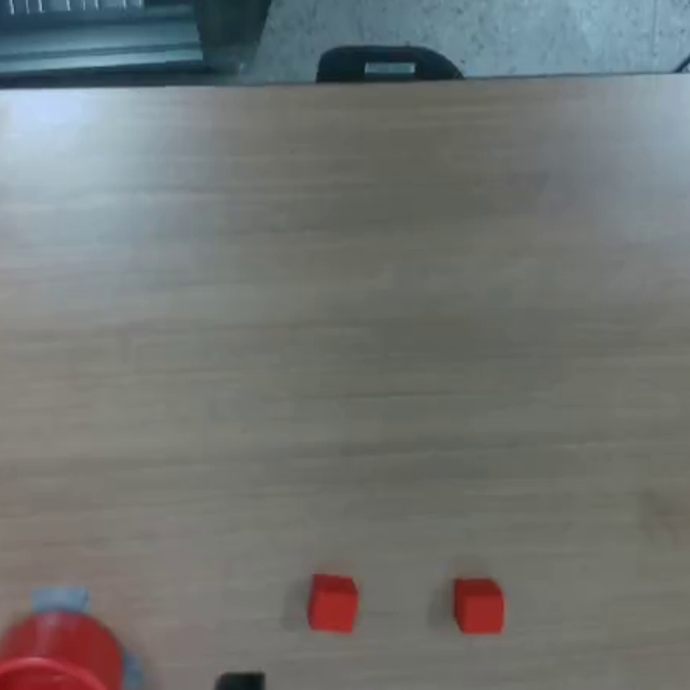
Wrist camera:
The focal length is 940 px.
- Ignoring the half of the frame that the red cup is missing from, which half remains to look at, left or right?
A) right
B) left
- B
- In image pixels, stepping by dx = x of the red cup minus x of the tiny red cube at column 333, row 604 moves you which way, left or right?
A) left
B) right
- A
